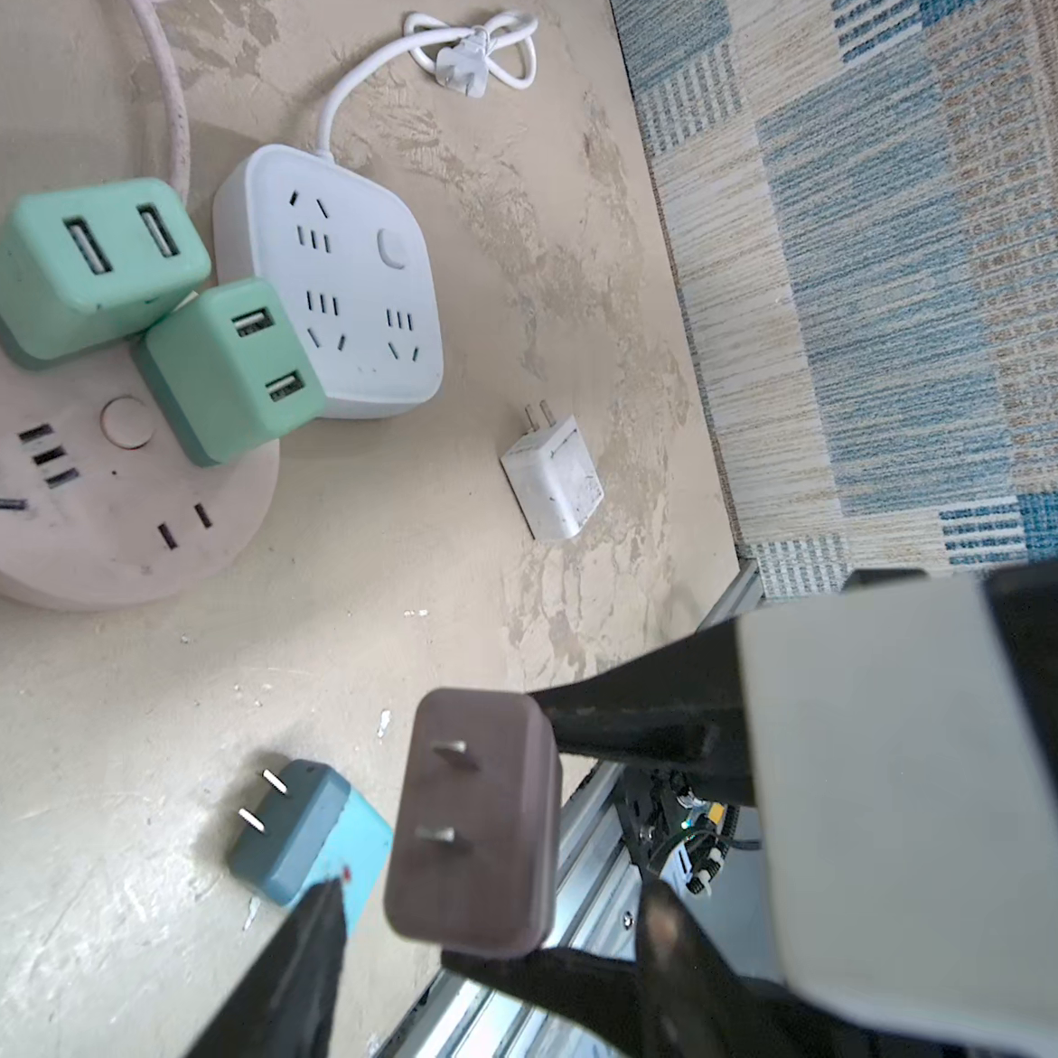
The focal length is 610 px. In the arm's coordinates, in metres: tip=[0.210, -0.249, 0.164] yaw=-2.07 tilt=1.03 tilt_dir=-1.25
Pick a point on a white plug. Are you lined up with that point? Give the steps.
White plug: at (547, 464)
Going straight down, the gripper lands at: (118, 741)
Offset right in the picture ≈ 0.202 m
Offset up in the picture ≈ 0.122 m
Picture right, in the arm's axes = (cos(yaw), sin(yaw)) = (cos(-2.07), sin(-2.07)) = (-0.479, -0.878)
Picture up, in the arm's axes = (-sin(yaw), cos(yaw)) = (0.878, -0.479)
Move = offset right × picture right + offset up × picture up = 0.202 × (-0.479, -0.878) + 0.122 × (0.878, -0.479) = (0.010, -0.236) m
Target = tip + move = (0.210, -0.249) + (0.010, -0.236) = (0.220, -0.485) m
Length of the move = √(0.010² + (-0.236)²) = 0.236 m
Lined up (within 0.02 m)? 0.236 ≥ 0.02, so no
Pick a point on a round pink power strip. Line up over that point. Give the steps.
Round pink power strip: at (48, 487)
Going straight down, the gripper lands at: (118, 741)
Offset right in the picture ≈ -0.033 m
Offset up in the picture ≈ 0.067 m
Picture right, in the arm's axes = (cos(yaw), sin(yaw)) = (cos(-2.07), sin(-2.07)) = (-0.479, -0.878)
Picture up, in the arm's axes = (-sin(yaw), cos(yaw)) = (0.878, -0.479)
Move = offset right × picture right + offset up × picture up = -0.033 × (-0.479, -0.878) + 0.067 × (0.878, -0.479) = (0.075, -0.003) m
Target = tip + move = (0.210, -0.249) + (0.075, -0.003) = (0.285, -0.252) m
Length of the move = √(0.075² + (-0.003)²) = 0.075 m
Lined up before the move (within 0.02 m)? 0.075 ≥ 0.02, so no
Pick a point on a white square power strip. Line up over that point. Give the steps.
White square power strip: at (313, 228)
Going straight down, the gripper lands at: (118, 741)
Offset right in the picture ≈ 0.042 m
Offset up in the picture ≈ 0.181 m
Picture right, in the arm's axes = (cos(yaw), sin(yaw)) = (cos(-2.07), sin(-2.07)) = (-0.479, -0.878)
Picture up, in the arm's axes = (-sin(yaw), cos(yaw)) = (0.878, -0.479)
Move = offset right × picture right + offset up × picture up = 0.042 × (-0.479, -0.878) + 0.181 × (0.878, -0.479) = (0.139, -0.124) m
Target = tip + move = (0.210, -0.249) + (0.139, -0.124) = (0.349, -0.373) m
Length of the move = √(0.139² + (-0.124)²) = 0.186 m
Lined up before the move (within 0.02 m)? 0.186 ≥ 0.02, so no
